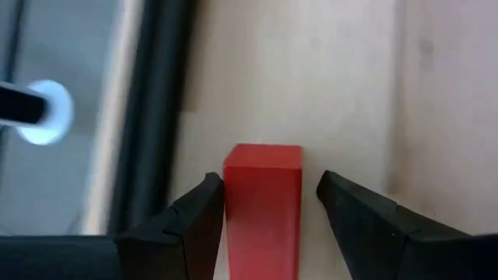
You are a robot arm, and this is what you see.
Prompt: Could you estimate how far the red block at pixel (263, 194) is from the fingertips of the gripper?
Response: 2.0 centimetres

